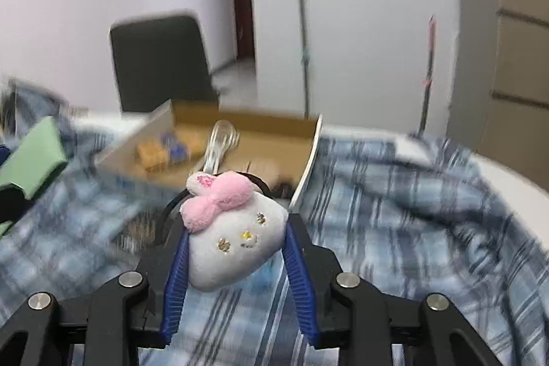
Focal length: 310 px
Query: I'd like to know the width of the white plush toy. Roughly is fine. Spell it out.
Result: Four centimetres
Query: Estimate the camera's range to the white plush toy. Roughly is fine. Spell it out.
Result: Ten centimetres
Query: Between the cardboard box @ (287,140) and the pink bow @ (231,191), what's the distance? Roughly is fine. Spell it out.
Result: Thirty-four centimetres
